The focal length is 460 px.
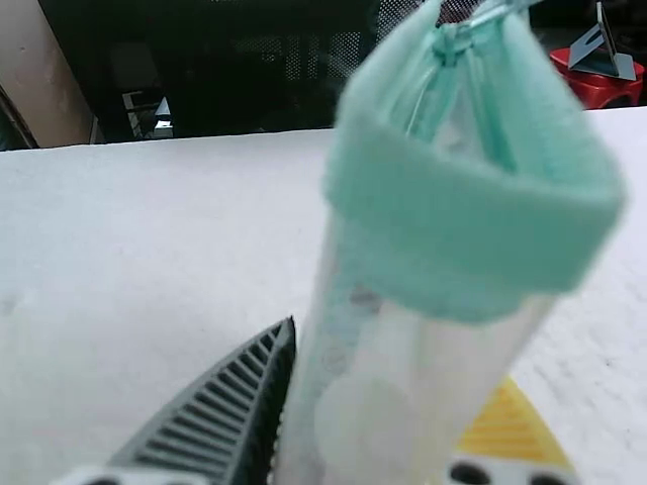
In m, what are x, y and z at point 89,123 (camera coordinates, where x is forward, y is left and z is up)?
(1.294, 0.661, 0.341)

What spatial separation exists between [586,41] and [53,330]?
1753mm

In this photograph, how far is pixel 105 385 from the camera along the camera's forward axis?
0.268m

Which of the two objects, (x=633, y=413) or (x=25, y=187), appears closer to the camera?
(x=633, y=413)

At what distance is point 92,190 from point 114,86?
127.8 centimetres

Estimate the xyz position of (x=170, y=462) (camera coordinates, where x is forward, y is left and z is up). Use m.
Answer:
(0.079, 0.026, -0.038)

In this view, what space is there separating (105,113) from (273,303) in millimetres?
1350

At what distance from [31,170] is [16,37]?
776 mm

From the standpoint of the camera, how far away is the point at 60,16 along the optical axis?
1.210 m

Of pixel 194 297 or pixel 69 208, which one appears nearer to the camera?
pixel 194 297

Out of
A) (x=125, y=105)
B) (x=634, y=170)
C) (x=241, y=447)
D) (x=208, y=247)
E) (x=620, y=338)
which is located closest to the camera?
(x=241, y=447)

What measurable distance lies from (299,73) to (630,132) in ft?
1.299

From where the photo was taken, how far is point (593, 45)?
4.835 feet

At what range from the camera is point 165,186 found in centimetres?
41.8

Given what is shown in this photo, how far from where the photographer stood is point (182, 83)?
1.980 feet

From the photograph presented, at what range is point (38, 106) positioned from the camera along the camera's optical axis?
39.96 inches

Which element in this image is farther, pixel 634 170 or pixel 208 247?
pixel 634 170

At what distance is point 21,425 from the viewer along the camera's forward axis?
0.816 ft

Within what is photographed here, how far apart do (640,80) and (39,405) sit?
5.904 feet

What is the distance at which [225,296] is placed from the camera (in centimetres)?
32.1

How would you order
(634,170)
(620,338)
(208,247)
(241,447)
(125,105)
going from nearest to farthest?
(241,447) < (620,338) < (208,247) < (634,170) < (125,105)

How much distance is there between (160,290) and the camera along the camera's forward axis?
12.76 inches

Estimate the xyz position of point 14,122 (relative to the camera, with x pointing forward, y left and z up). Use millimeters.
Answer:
(919, 622, 245)
